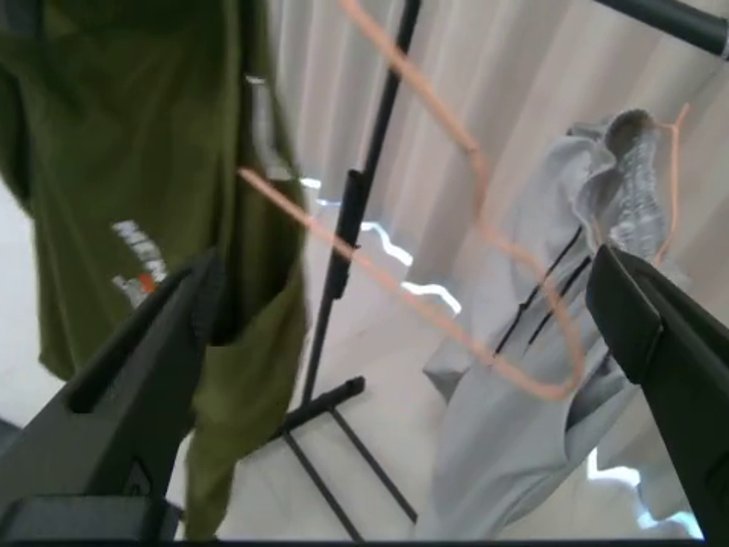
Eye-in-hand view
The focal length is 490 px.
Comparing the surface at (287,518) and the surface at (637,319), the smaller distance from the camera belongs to the surface at (637,319).
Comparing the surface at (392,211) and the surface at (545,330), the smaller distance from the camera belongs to the surface at (545,330).
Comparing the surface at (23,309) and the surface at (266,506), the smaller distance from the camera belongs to the surface at (266,506).
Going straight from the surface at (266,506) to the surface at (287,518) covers 5.7 centimeters.
